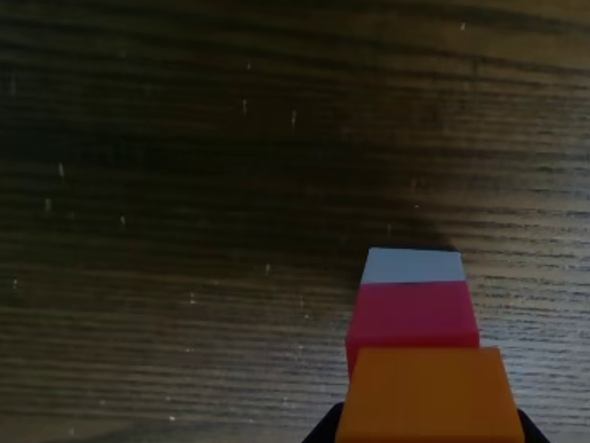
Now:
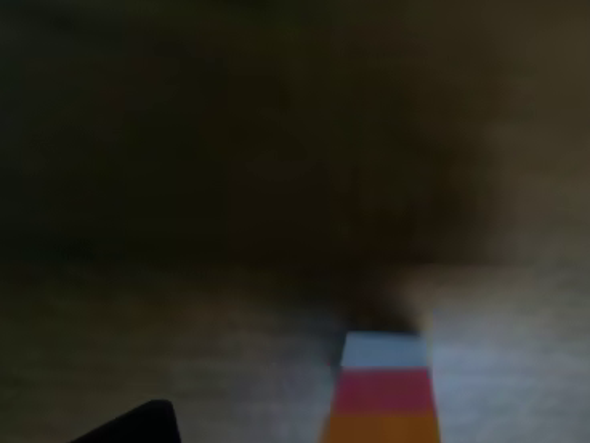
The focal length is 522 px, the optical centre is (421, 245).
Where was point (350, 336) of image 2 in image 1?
[373, 251]
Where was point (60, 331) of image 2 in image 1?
[48, 241]
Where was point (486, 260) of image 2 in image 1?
[533, 161]
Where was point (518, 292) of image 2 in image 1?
[570, 200]
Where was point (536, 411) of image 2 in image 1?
[584, 338]
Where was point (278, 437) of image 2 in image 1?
[294, 361]
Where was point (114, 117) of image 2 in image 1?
out of view
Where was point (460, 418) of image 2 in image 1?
[498, 344]
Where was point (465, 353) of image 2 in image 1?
[505, 271]
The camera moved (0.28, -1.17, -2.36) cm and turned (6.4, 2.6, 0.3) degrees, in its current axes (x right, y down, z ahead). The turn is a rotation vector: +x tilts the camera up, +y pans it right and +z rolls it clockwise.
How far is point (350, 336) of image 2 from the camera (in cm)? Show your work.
In image 1: (373, 251)
Lens distortion: small
Without the rotation = (373, 251) rotated by (-6.4, -2.6, -0.3) degrees = (349, 310)
Disparity in y = 310 - 336 = -26 px
Pixels from centre = 310 - 245 = 65 px
Depth = (focal length × move down - pixels from centre × move ahead) / disparity = (522 × (-1.17) - 65 × (-2.36)) / (-26) = (-610.74 - (-153.4)) / (-26) = -457.34 / (-26) = 17.6 cm
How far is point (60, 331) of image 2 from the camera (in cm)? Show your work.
In image 1: (48, 241)
Lens distortion: small
Without the rotation = (48, 241) rotated by (-6.4, -2.6, -0.3) degrees = (9, 302)
Disparity in x = 9 - 60 = -51 px
Pixels from centre = 9 - 421 = -412 px
Depth = (focal length × move right - pixels from centre × move ahead) / disparity = (522 × 0.28 - (-412) × (-2.36)) / (-51) = (146.16 - 972.32) / (-51) = -826.16 / (-51) = 16.2 cm
